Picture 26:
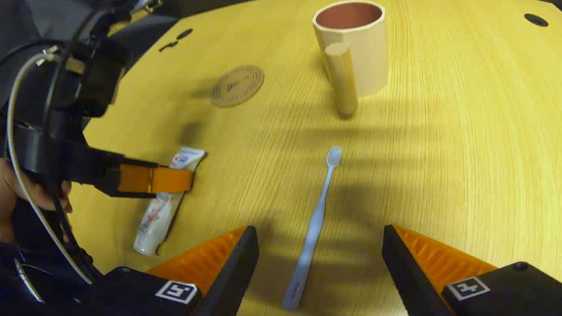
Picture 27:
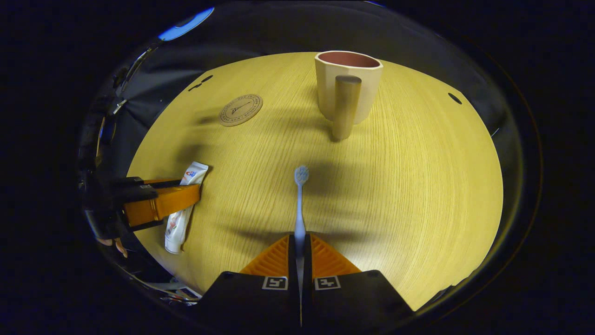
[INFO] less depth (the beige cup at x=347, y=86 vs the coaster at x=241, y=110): beige cup
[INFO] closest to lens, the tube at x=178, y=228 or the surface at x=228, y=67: tube at x=178, y=228
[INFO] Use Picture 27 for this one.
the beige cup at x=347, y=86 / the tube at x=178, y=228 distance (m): 0.270
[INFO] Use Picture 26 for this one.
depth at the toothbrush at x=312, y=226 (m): 0.220
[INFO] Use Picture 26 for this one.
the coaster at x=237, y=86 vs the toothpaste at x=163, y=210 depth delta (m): 0.097
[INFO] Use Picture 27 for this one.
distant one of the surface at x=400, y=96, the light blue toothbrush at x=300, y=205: surface at x=400, y=96
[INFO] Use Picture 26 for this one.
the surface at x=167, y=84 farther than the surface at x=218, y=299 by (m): 0.371
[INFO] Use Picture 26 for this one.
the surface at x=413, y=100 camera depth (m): 0.243
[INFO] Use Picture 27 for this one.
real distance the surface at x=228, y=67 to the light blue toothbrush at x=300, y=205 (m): 0.618
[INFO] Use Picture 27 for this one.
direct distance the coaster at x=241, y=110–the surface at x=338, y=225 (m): 0.262
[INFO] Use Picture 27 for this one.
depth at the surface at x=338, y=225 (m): 0.143
